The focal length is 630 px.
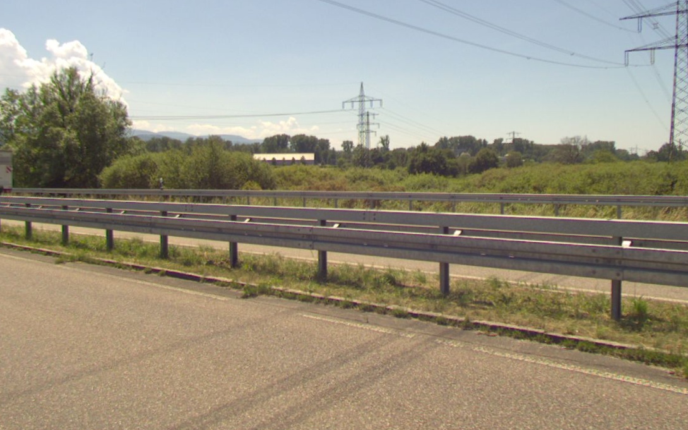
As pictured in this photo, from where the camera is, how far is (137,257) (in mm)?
11587

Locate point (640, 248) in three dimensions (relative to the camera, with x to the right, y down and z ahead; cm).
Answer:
(290, 31, 618)

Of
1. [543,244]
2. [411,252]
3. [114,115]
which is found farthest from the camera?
[114,115]

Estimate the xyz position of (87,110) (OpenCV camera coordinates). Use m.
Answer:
(-25.29, -10.03, 61.63)

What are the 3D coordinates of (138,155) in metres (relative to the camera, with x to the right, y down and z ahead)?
(-21.50, -6.05, 65.81)

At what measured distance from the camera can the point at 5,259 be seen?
11971mm

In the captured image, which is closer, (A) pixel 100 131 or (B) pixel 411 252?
(B) pixel 411 252

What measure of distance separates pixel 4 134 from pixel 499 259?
257 ft

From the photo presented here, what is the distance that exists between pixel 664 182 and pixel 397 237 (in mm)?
40171

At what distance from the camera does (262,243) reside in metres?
9.06

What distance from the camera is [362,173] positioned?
6240cm

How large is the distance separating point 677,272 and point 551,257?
3.63ft

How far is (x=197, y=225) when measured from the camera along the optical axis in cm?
1006

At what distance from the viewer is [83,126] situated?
61.7 meters

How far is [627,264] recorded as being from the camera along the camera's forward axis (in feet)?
19.0

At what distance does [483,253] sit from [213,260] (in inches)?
206

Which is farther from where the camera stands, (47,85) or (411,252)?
(47,85)

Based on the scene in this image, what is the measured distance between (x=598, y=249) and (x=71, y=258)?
356 inches

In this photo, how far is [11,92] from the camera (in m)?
73.3

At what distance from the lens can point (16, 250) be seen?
13186 mm

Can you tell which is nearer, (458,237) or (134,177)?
(458,237)

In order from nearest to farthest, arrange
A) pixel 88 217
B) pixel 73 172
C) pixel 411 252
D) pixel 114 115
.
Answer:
pixel 411 252
pixel 88 217
pixel 73 172
pixel 114 115

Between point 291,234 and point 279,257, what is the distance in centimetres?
175
